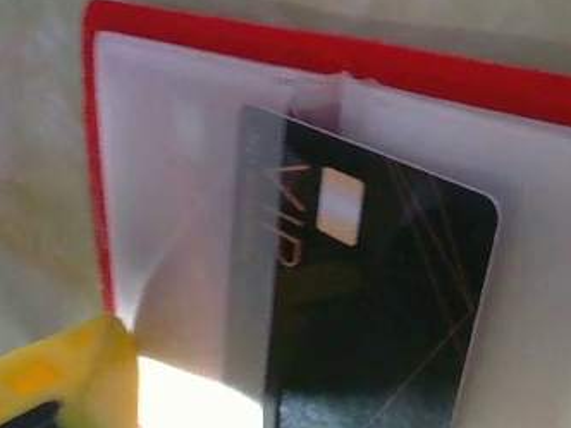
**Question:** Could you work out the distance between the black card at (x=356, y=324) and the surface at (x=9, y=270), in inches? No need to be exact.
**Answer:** 6in

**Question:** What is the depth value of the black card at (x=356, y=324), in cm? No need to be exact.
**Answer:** 12cm

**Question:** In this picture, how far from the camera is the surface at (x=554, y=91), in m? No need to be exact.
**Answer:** 0.09m

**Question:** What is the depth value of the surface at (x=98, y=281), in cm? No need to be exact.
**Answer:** 19cm

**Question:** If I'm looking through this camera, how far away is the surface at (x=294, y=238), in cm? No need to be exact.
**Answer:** 12cm

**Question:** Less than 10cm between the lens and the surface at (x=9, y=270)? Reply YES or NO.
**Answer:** NO

